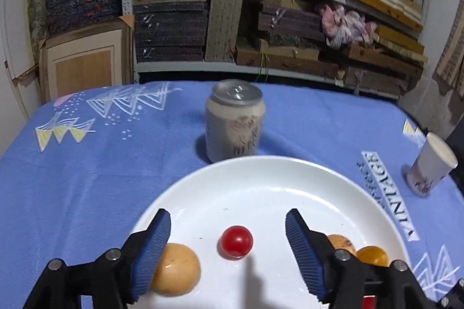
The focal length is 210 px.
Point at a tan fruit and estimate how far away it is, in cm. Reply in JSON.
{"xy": [176, 269], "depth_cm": 13.1}
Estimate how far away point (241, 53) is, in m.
1.061
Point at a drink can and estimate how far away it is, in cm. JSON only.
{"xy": [234, 120], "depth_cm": 20.5}
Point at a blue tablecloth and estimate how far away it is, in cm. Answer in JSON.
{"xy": [74, 174], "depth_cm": 22.3}
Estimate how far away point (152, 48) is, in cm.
100.8
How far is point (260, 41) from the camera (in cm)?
101.2
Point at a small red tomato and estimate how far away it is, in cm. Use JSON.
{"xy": [236, 241], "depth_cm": 16.0}
